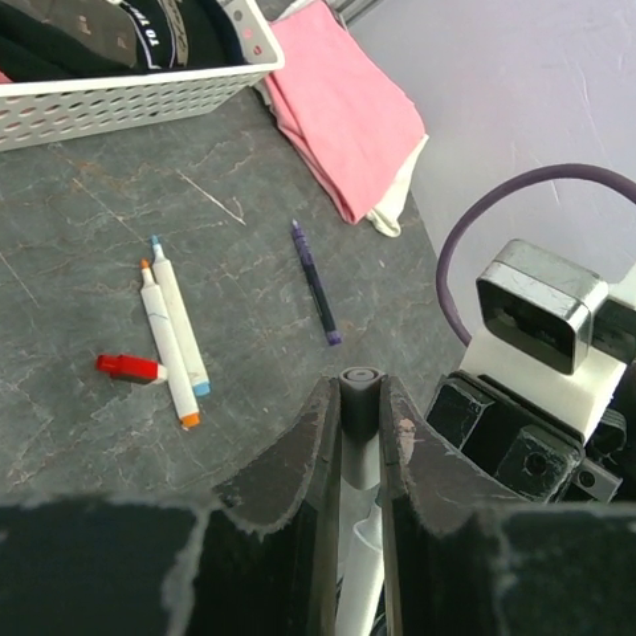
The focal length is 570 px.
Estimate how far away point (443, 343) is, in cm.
68.7
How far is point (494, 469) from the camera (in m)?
0.219
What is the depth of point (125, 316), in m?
0.352
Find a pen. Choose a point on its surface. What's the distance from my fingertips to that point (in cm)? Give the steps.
Where the fingertips would meet: pixel (360, 391), depth ~ 14.9 cm
Pen: pixel (150, 290), depth ~ 36.4 cm
Forward = object depth - fingertip depth = 36.4 - 14.9 = 21.5 cm
Right of the fingertips ~ -13.7 cm
Down from the fingertips ~ -3.7 cm
Distance = sqrt(forward**2 + right**2 + down**2) = sqrt(21.5**2 + (-13.7)**2 + (-3.7)**2) = 25.8 cm
